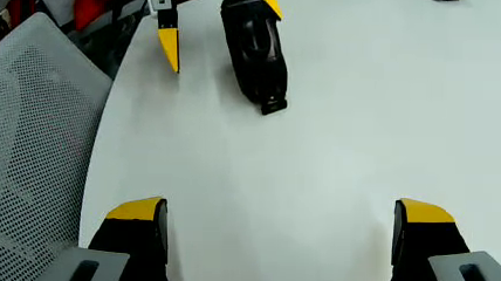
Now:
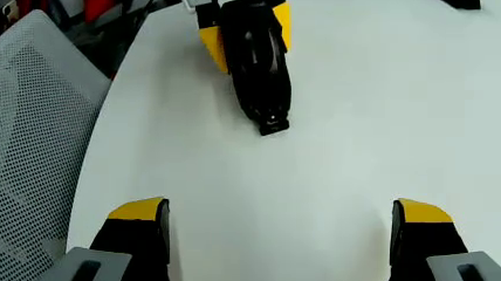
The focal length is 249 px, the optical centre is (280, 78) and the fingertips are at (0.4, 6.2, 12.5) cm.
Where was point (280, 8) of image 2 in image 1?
[271, 3]
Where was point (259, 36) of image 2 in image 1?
[258, 26]
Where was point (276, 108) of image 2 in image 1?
[274, 90]
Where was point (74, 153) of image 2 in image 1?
[79, 150]
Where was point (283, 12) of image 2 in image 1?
[276, 8]
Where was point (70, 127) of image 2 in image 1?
[75, 124]
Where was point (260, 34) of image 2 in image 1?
[259, 24]
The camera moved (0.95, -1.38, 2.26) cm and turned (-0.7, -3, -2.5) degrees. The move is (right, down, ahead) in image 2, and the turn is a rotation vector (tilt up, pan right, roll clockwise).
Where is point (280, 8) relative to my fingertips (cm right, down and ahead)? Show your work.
Match in image 1: (271, 3)
Lens distortion: small
Corrected for the turn = (271, 3) rotated by (0.7, 3, 2.5) degrees = (287, 0)
Parallax in y = 0 - 8 = -8 px, too small to triangulate
Depth by eye: about 24.1 cm
Right of the camera: about 0.0 cm
Down from the camera: about -7.0 cm
Offset = (right, down, depth) - fingertips = (0.0, -7.0, 24.1) - (0.4, 6.2, 12.5) = (-0.4, -13.2, 11.6) cm
Between the fingers? no
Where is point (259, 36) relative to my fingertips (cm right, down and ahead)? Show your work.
Match in image 1: (258, 26)
Lens distortion: small
Corrected for the turn = (258, 26) rotated by (0.7, 3, 2.5) degrees = (273, 22)
Parallax in x = 273 - 259 = 14 px
Pixels from centre = 273 - 280 = -7 px
Depth = (focal length * move right - pixels from centre * move ahead) / parallax = (249 * 0.95 - (-7) * 2.26) / 14 = (236.55 - (-15.82)) / 14 = 252.37 / 14 = 18.0 cm
Right of the camera = (x - centre x) * depth / focal length = (259 - 280) * 18.0 / 249 = -1.5 cm
Down from the camera = (y - centre y) * depth / focal length = (36 - 78) * 18.0 / 249 = -3.0 cm
Offset = (right, down, depth) - fingertips = (-1.5, -3.0, 18.0) - (0.4, 6.2, 12.5) = (-1.9, -9.2, 5.5) cm
Between the fingers? no
